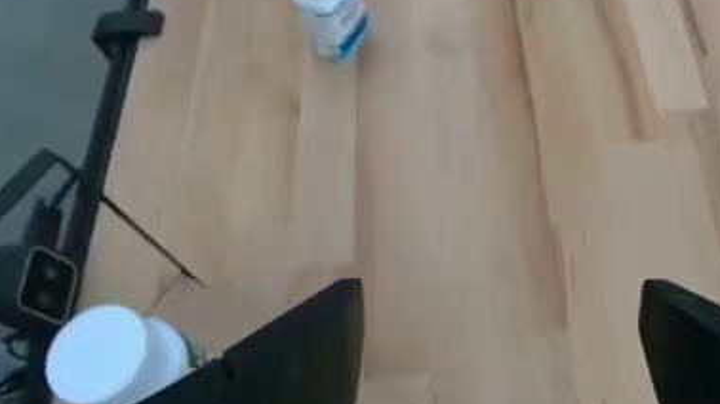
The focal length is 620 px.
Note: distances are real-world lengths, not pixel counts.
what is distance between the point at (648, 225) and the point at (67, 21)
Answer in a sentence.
It's about 54.1 cm.
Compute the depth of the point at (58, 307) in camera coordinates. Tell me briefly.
Depth: 43.7 cm.
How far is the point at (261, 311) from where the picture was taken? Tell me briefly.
Roughly 42.9 cm from the viewpoint.
